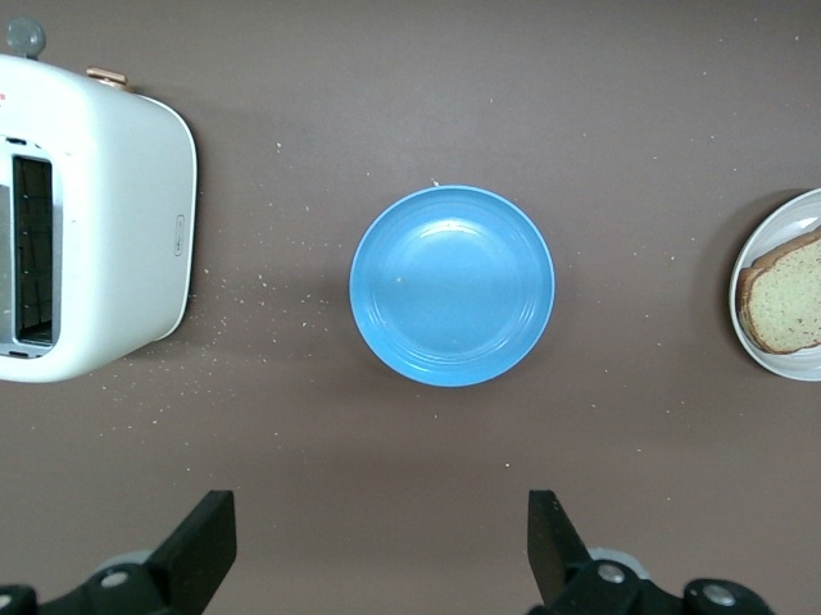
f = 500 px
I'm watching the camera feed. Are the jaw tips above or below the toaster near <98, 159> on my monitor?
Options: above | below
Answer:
below
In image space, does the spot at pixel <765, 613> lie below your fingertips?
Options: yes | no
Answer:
yes
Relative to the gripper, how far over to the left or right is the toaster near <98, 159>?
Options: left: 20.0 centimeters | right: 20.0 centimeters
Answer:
left: 20.0 centimeters
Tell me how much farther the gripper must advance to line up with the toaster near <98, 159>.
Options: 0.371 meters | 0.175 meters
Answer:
0.175 meters
